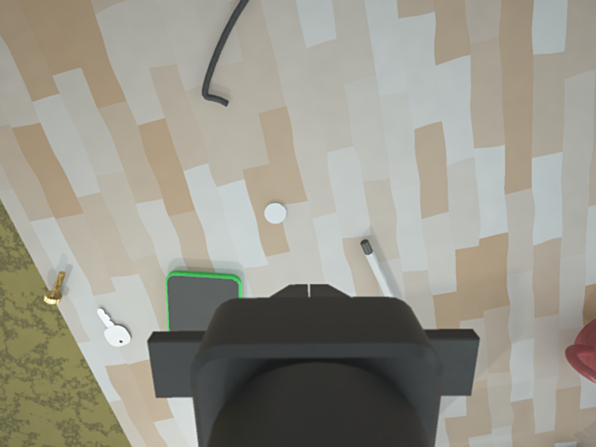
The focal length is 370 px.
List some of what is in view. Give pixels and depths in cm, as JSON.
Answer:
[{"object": "pencil", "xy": [376, 268], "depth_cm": 34.2}, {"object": "key", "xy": [114, 330], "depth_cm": 36.8}, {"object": "coin", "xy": [275, 213], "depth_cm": 32.8}, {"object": "bolt", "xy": [55, 290], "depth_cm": 34.4}]

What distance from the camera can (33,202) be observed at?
32.4cm

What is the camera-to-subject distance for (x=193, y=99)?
11.64 inches

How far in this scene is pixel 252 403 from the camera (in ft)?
0.237

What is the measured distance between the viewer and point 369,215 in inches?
13.07

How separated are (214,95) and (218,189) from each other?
0.078 m

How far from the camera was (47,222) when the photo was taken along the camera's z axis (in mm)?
330

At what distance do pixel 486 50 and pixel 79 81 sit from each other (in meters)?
0.320

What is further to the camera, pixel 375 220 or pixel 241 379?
pixel 375 220

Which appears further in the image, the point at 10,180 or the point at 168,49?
the point at 10,180

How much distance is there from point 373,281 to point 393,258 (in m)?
0.029

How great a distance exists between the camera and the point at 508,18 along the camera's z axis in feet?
0.913

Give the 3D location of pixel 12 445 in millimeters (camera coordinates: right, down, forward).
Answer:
(-1232, 957, 1578)

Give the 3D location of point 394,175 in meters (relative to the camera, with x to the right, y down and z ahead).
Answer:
(0.084, -0.042, 0.319)

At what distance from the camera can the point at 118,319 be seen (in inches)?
14.44

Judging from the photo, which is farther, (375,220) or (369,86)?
(375,220)

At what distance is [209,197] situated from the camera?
0.324 metres

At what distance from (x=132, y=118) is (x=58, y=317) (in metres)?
1.368
